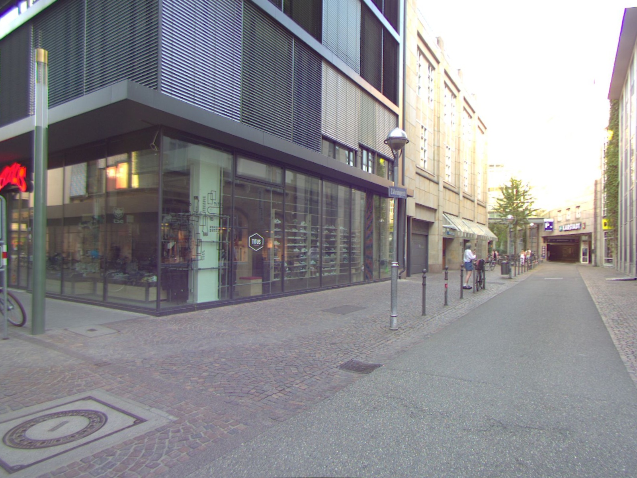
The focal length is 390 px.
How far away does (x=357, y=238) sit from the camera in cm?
1609

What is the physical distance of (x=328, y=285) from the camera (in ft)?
45.1

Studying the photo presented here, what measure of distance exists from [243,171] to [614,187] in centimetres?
3089

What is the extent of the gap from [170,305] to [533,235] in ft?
188

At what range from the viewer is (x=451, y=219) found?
84.7 feet

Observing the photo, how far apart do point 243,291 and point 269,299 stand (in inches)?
43.7

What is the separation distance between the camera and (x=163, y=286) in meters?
9.56

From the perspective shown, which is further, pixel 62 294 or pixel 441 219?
pixel 441 219

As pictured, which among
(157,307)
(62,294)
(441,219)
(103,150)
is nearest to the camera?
(157,307)

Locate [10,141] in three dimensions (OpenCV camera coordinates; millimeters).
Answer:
(-7833, -2389, 10065)

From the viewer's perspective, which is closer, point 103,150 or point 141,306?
point 141,306

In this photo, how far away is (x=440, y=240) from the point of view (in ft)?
96.0

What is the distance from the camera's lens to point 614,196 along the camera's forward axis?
29210 mm

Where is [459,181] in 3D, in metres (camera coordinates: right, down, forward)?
(10.79, -4.26, 29.85)

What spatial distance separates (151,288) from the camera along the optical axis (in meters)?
8.15

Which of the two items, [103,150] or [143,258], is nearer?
[103,150]

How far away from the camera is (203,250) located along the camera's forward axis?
962 cm

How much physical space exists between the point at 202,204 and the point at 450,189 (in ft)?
71.9

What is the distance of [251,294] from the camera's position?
10409mm

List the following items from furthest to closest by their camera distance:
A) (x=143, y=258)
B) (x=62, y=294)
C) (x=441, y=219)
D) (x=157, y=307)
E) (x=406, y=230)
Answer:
(x=441, y=219) > (x=406, y=230) > (x=143, y=258) > (x=62, y=294) > (x=157, y=307)

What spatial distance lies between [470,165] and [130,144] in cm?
2960

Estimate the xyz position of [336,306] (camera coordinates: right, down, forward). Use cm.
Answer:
(42, 155, 937)

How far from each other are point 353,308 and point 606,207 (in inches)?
1169
